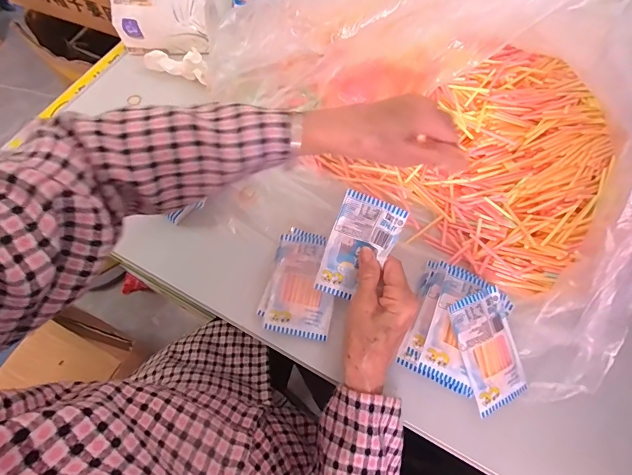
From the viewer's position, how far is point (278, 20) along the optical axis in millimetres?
403

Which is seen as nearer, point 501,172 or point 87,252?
point 87,252

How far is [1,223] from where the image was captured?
21.0 cm

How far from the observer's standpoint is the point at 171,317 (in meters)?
0.969

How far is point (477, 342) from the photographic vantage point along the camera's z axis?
0.341 meters

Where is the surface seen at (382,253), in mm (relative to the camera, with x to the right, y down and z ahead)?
(63, 15, 350)

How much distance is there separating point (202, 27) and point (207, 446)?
525 millimetres

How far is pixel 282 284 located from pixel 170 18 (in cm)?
40.1

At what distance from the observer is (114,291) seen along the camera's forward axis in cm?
104.8

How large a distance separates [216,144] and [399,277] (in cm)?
19.2

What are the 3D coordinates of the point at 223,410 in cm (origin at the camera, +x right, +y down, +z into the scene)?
(-9.0, 16.8, 35.9)

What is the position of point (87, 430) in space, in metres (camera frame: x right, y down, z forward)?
(-0.125, 0.105, 0.202)

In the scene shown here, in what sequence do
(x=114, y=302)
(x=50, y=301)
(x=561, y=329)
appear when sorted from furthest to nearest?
1. (x=114, y=302)
2. (x=561, y=329)
3. (x=50, y=301)

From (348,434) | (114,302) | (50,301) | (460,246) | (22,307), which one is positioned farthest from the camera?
(114,302)

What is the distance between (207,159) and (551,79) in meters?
0.416

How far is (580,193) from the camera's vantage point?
37.9cm

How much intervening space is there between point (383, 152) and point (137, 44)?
0.442 meters

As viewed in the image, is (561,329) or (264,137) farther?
(561,329)

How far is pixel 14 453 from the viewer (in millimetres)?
169

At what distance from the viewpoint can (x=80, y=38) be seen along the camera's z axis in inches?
37.22

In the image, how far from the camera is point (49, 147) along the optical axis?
25.8 centimetres

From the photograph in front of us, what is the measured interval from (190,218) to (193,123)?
177 mm

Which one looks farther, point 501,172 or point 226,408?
point 501,172
